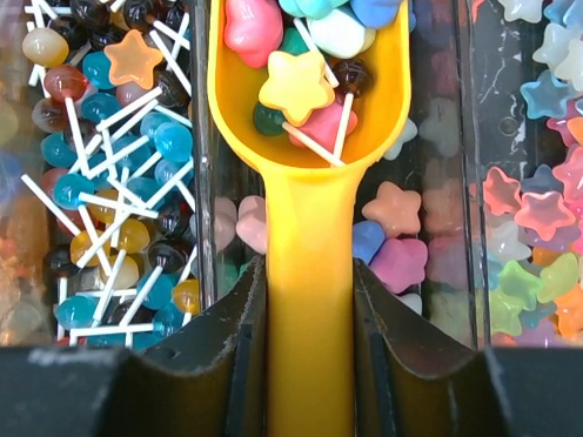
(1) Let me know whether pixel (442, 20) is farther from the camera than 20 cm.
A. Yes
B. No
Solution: B
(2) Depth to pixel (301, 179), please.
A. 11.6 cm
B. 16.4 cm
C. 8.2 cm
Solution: A
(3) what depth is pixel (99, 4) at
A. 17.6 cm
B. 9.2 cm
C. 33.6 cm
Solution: A
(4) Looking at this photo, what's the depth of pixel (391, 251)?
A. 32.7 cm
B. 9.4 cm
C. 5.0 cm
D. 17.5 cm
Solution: D
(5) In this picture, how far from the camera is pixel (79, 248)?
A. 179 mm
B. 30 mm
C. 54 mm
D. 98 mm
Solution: A
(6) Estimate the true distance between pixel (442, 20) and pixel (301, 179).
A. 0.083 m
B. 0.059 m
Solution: A
